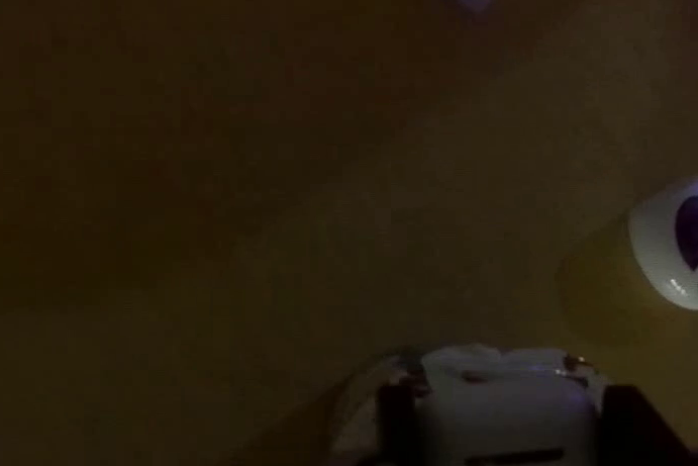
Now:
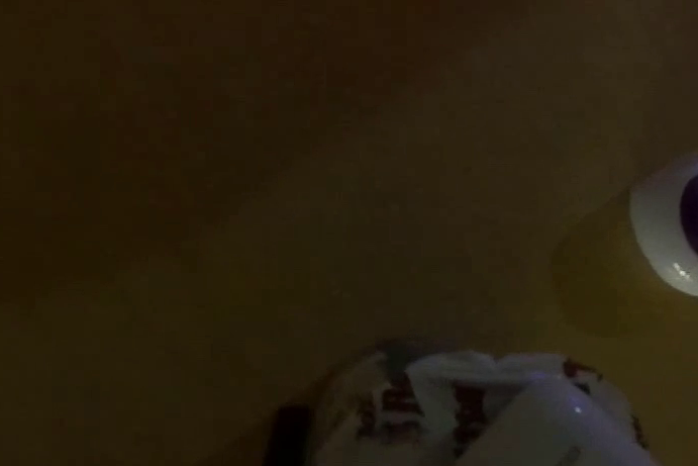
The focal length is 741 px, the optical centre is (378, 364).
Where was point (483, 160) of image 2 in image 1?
[492, 181]
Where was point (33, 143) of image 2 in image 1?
[84, 158]
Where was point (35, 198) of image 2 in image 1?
[83, 208]
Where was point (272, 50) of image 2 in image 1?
[302, 78]
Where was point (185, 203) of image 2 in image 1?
[219, 215]
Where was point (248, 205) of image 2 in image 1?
[277, 218]
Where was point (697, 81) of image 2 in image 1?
[689, 113]
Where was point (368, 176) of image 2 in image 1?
[386, 193]
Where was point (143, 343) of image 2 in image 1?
[176, 343]
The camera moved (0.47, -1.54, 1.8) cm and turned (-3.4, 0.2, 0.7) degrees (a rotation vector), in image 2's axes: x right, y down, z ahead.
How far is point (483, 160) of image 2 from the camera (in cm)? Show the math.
Match in image 1: (492, 181)
Lens distortion: small
Corrected for the turn = (492, 181) rotated by (3.4, -0.2, -0.7) degrees = (489, 132)
Disparity in y = 132 - 160 = -28 px
Pixels from centre = 132 - 364 = -232 px
Depth = (focal length * move down - pixels from centre * move ahead) / disparity = (741 * (-1.54) - (-232) * 1.8) / (-28) = (-1141.14 - (-417.6)) / (-28) = -723.54 / (-28) = 25.8 cm
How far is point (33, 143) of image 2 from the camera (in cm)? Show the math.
Match in image 1: (84, 158)
Lens distortion: small
Corrected for the turn = (84, 158) rotated by (3.4, -0.2, -0.7) degrees = (73, 113)
Disparity in x = 73 - 33 = 40 px
Pixels from centre = 73 - 378 = -305 px
Depth = (focal length * move right - pixels from centre * move ahead) / disparity = (741 * 0.47 - (-305) * 1.8) / 40 = (348.27 - (-549)) / 40 = 897.27 / 40 = 22.4 cm
